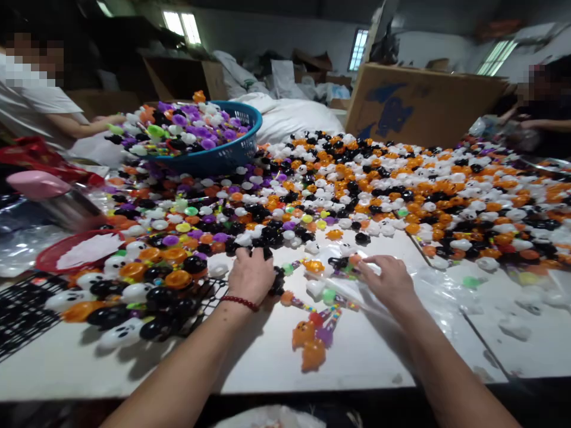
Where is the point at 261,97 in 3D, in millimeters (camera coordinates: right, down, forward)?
(-148, -974, 1212)

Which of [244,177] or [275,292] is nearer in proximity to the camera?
[275,292]

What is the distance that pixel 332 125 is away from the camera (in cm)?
84.8

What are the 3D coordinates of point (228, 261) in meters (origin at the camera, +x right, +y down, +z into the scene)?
(-0.135, 0.150, 0.467)

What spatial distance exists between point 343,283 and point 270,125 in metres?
0.852

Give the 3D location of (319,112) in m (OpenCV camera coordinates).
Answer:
(0.165, -0.652, 0.903)

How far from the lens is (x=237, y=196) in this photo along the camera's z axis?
55.5 centimetres

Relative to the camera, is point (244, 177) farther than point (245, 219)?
Yes

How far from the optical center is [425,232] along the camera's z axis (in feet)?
1.696

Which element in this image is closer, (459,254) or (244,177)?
(459,254)

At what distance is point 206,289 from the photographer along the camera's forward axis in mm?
419

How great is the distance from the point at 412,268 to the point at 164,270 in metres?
0.528

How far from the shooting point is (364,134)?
104.6 centimetres

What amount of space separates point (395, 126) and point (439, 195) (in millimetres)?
681

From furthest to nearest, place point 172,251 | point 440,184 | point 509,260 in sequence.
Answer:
point 440,184 → point 509,260 → point 172,251

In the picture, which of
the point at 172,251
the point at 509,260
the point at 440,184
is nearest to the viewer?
the point at 172,251

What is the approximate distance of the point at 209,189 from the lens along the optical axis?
1.894 ft

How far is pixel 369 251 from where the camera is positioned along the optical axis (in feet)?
1.604

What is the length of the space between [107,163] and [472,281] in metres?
1.232

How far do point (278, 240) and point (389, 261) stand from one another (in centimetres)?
27.3

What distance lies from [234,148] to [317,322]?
57.3cm

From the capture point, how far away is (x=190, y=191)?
21.59 inches

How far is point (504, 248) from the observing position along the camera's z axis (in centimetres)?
44.9
